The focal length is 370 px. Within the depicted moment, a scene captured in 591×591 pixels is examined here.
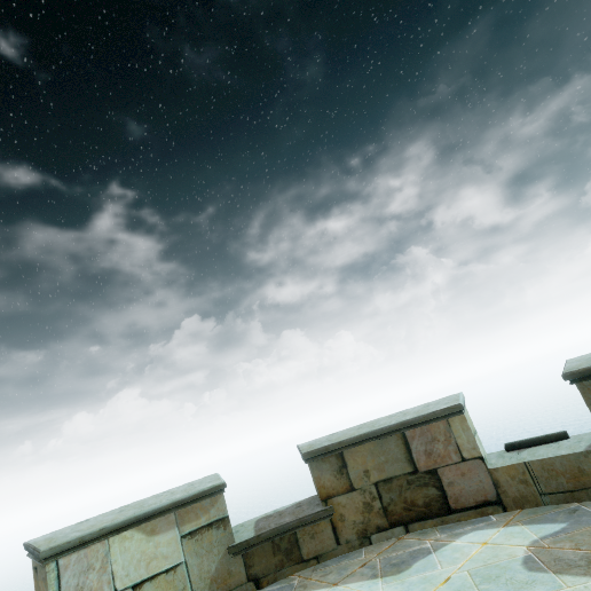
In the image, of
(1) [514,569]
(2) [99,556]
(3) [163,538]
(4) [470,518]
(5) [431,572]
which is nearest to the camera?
(1) [514,569]

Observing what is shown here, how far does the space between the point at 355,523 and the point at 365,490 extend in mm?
467

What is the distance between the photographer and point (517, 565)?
3.29 meters

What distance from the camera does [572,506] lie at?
13.6 ft

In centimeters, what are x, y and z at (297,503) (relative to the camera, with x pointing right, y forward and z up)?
(2, 544, -327)

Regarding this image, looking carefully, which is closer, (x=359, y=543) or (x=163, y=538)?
(x=163, y=538)

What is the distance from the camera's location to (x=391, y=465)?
5138 millimetres

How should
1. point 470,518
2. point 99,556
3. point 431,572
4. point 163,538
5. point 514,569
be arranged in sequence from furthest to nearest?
point 470,518, point 163,538, point 99,556, point 431,572, point 514,569

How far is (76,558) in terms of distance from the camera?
12.4ft

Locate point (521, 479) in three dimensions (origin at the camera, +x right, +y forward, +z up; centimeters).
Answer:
(287, 455, -237)

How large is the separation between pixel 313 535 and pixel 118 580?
8.17 feet

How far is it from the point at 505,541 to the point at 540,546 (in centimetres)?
39

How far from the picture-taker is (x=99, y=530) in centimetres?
398

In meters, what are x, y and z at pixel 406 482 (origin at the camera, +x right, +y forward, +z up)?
(1.56, 5.02, -2.69)

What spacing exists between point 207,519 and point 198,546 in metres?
0.33

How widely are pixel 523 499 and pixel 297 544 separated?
301 centimetres

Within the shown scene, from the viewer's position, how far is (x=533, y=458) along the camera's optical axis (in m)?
4.55

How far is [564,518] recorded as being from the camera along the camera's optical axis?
3926 millimetres

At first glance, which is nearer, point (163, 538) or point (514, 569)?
point (514, 569)

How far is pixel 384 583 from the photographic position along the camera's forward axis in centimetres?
370

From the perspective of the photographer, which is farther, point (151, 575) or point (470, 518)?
point (470, 518)

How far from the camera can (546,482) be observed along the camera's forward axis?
4401mm

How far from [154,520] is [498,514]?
4.42 metres
